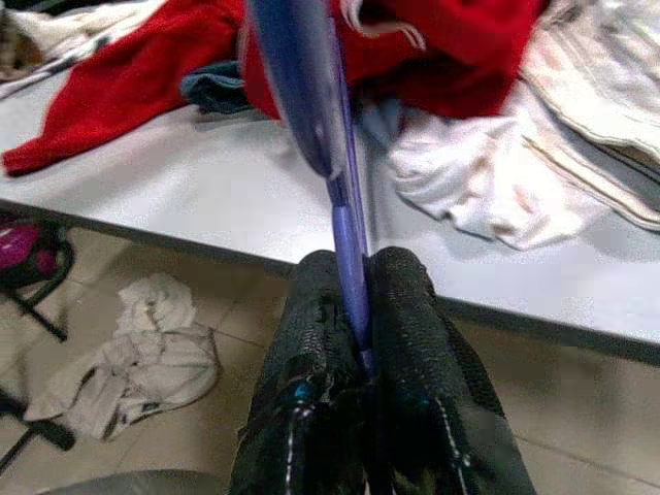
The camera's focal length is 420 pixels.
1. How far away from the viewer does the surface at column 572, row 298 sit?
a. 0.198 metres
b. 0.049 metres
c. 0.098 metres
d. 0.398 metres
a
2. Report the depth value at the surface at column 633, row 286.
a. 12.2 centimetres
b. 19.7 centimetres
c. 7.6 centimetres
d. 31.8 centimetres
b
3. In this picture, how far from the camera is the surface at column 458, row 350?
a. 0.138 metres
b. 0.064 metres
b
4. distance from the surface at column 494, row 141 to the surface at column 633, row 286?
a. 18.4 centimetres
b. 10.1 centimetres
b
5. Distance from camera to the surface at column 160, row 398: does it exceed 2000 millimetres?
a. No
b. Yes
a
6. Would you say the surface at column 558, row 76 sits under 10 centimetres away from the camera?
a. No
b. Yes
a
